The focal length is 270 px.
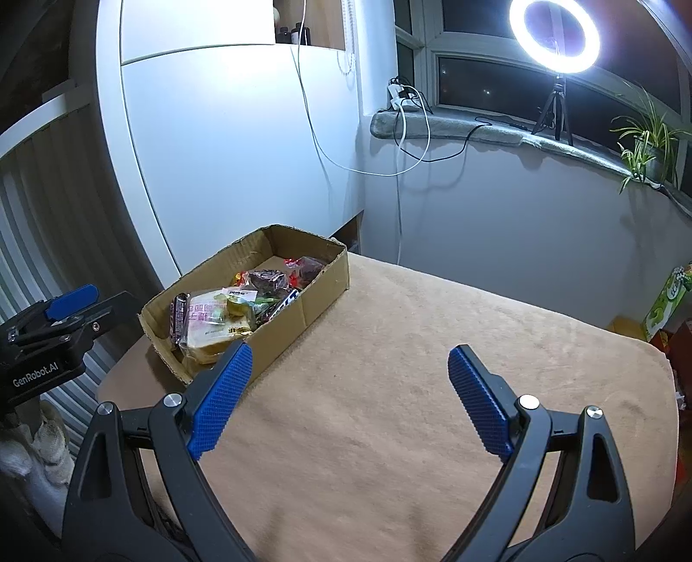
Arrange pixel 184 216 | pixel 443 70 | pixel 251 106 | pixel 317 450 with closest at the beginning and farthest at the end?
pixel 317 450
pixel 184 216
pixel 251 106
pixel 443 70

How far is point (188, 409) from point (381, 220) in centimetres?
84.0

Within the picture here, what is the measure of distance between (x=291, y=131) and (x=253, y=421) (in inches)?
20.61

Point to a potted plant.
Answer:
(649, 146)

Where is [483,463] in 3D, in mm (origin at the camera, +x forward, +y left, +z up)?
(170, -121, -170)

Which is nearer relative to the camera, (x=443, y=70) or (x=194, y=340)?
(x=194, y=340)

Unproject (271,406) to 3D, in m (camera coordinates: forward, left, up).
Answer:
(0.234, 0.077, -0.133)

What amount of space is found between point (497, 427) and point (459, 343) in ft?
0.78

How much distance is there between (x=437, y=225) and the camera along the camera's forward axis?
0.76 metres

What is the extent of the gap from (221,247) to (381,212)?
54.6 cm

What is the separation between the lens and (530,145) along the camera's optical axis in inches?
18.95

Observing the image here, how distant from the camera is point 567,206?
500 mm

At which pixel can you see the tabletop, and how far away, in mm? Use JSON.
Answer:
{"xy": [432, 368], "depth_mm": 262}

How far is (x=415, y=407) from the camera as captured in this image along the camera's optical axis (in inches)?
8.97

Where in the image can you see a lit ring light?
(553,36)

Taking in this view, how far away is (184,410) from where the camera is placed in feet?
0.21

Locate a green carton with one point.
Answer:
[666,302]

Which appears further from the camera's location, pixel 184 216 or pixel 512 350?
pixel 184 216

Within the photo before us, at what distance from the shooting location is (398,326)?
1.023ft

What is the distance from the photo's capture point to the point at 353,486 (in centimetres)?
17.0

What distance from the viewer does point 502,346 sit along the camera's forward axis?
269 millimetres
